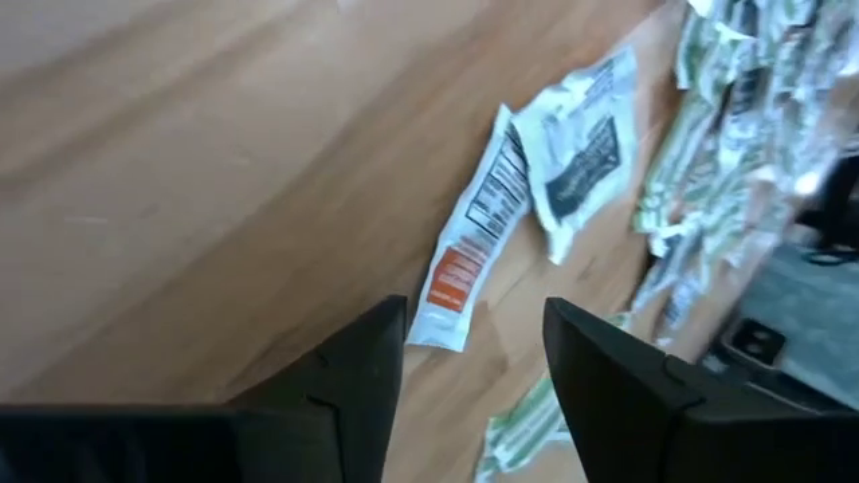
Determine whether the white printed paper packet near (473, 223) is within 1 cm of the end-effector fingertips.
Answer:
Nope
